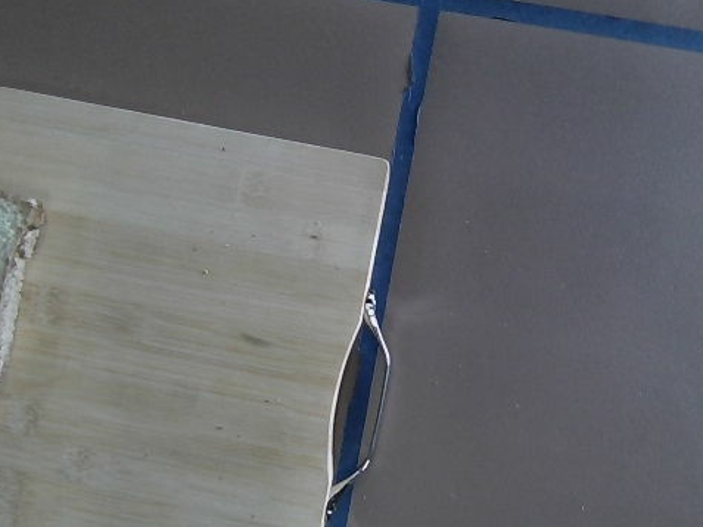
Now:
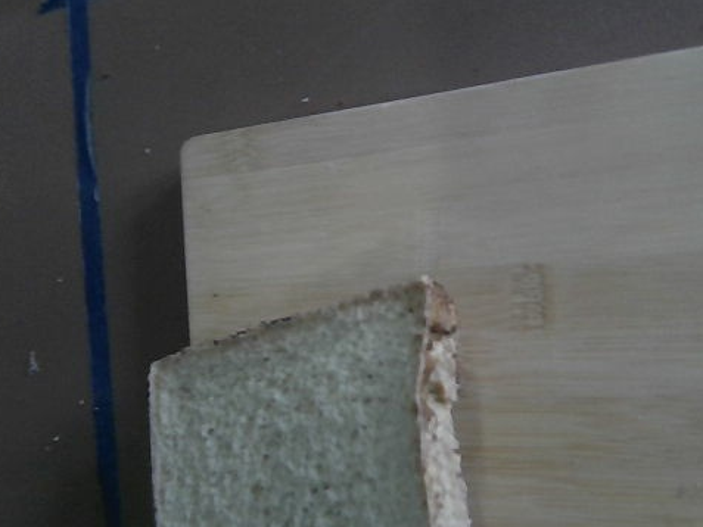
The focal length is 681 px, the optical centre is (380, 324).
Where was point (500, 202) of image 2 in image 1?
out of view
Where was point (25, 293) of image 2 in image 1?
out of view
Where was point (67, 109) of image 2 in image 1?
out of view
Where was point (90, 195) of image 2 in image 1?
out of view
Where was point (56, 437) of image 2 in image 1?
out of view
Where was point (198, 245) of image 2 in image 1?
out of view
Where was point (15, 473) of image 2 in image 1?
out of view
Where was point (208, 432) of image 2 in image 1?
out of view
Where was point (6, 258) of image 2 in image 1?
out of view
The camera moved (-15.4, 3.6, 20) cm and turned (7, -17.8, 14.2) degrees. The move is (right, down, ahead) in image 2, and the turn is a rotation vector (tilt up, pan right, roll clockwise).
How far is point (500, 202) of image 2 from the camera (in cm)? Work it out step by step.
In image 1: out of view, so can't triangulate
Depth by eye: about 19.8 cm
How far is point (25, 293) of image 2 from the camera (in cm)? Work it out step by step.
In image 1: out of view, so can't triangulate
Depth by eye: about 27.2 cm
